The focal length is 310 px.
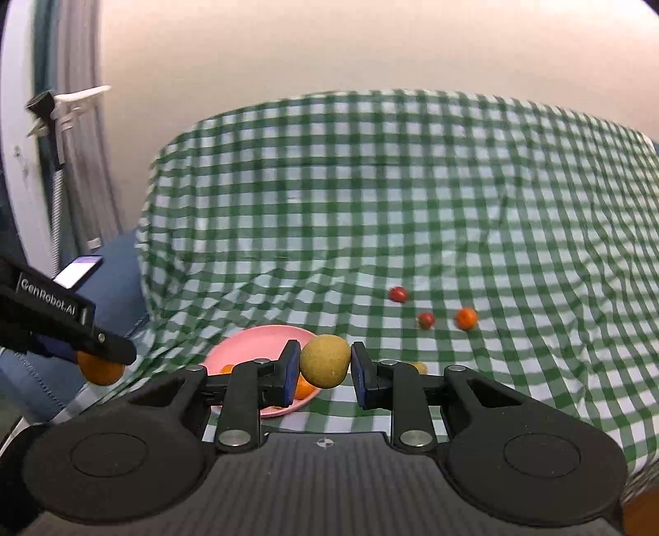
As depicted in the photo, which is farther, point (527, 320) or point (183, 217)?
point (183, 217)

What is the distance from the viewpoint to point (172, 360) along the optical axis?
0.476 meters

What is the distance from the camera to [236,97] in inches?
32.27

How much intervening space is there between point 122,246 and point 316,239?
46.5cm

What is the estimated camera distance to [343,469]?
0.049 metres

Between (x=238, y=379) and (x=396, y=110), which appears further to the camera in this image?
(x=396, y=110)

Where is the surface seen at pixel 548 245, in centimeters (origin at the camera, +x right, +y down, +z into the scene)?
(52.2, -7.0, 58.2)

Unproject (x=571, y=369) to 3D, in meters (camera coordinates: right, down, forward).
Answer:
(0.396, 0.151, 0.364)

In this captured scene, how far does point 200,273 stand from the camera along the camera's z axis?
2.308 ft

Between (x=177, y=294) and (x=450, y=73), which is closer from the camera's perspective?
(x=177, y=294)

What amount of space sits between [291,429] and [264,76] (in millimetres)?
917

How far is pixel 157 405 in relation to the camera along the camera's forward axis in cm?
7.2

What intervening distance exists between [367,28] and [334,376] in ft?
3.132

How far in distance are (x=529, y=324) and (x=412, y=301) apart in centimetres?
24.1

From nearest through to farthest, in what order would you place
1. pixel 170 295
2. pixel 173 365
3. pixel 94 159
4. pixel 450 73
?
1. pixel 173 365
2. pixel 170 295
3. pixel 450 73
4. pixel 94 159

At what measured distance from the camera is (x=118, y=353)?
0.166m

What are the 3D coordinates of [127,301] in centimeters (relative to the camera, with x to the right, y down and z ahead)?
(-38.3, 5.0, 50.3)

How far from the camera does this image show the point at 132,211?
104.9 centimetres

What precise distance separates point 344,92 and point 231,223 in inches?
18.06

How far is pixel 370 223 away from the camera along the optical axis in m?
0.728

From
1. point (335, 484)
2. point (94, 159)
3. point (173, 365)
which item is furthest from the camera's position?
point (94, 159)

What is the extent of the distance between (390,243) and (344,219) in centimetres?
12.9

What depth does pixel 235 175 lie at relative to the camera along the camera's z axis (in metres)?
0.742
